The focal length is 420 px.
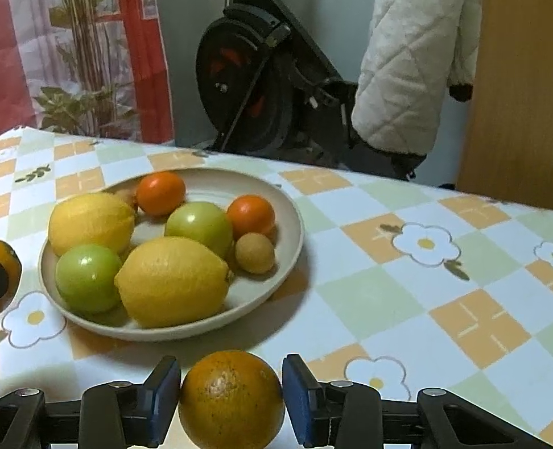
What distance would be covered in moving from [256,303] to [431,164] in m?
1.10

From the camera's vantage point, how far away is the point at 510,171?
0.49 m

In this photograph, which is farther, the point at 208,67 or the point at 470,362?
the point at 208,67

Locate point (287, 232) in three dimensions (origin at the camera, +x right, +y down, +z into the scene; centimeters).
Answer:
(0.8, 0.6, 31.4)

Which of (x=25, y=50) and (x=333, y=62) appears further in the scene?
(x=333, y=62)

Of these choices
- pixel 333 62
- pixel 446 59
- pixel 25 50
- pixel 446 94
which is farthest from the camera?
pixel 333 62

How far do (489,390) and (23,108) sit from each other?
1.08 meters

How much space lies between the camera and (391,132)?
2.383ft

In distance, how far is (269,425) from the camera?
13.2 cm

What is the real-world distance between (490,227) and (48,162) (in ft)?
1.64

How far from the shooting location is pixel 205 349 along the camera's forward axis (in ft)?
0.80

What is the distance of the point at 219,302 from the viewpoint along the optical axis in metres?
0.24

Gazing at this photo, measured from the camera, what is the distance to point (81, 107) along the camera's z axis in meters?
0.99

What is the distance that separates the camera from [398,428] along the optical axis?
0.274ft

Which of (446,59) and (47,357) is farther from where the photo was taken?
(446,59)

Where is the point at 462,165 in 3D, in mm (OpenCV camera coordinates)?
(259, -86, 550)

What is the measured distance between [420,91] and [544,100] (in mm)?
268

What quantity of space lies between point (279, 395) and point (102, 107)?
107.6cm

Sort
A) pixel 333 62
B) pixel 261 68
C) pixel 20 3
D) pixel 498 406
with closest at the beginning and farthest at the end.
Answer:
pixel 498 406, pixel 20 3, pixel 261 68, pixel 333 62

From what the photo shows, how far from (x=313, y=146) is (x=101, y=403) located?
1.36 metres

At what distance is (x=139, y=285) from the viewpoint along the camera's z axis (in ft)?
0.73

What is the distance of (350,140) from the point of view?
40.60 inches

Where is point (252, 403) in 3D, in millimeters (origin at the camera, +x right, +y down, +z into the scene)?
(-7, 58, 129)
